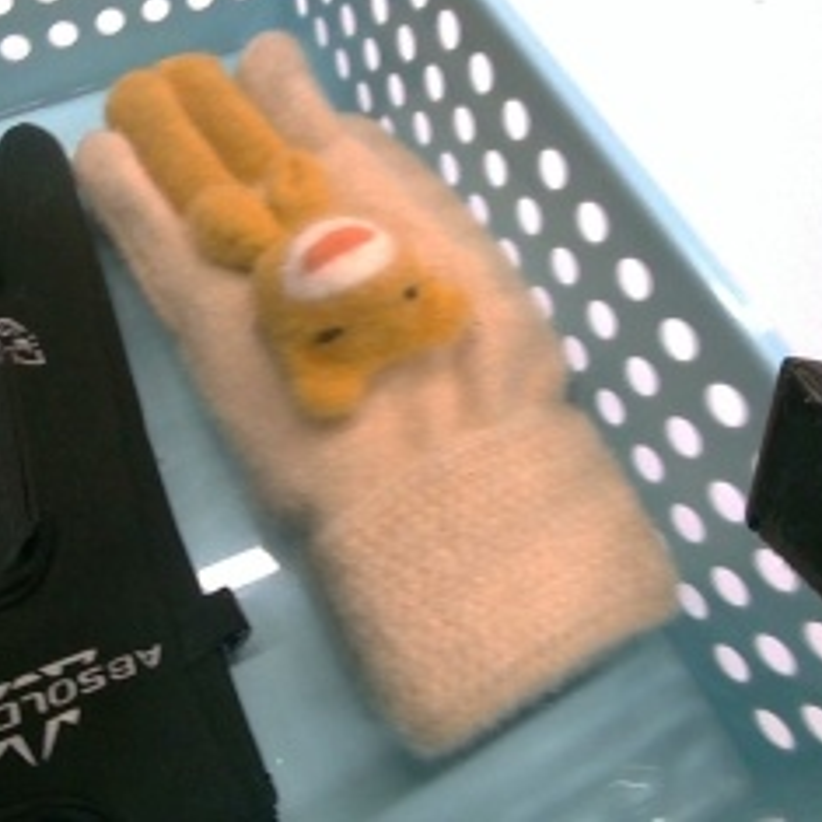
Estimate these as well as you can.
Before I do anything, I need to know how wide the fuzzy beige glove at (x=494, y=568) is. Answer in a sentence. The true width of the fuzzy beige glove at (x=494, y=568) is 0.076 metres.
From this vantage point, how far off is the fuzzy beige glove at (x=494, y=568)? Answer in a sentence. Relative to the camera, the fuzzy beige glove at (x=494, y=568) sits at a depth of 0.151 metres.
